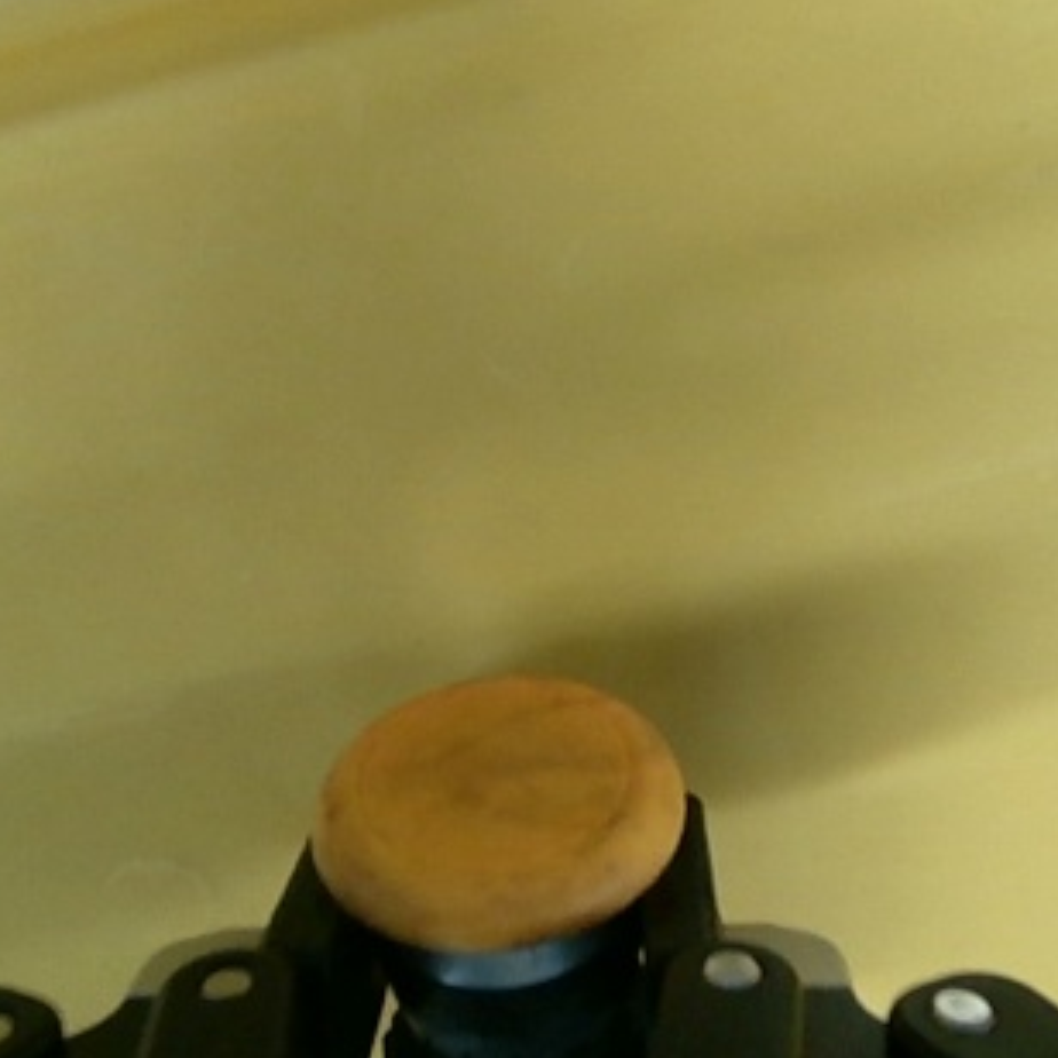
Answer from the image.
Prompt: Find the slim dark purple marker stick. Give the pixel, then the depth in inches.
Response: I can't tell, because I don't see any slim dark purple marker stick.

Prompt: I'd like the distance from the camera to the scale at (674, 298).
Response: This image doesn't seem to have a scale in it.

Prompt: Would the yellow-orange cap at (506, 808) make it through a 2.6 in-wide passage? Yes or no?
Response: Yes.

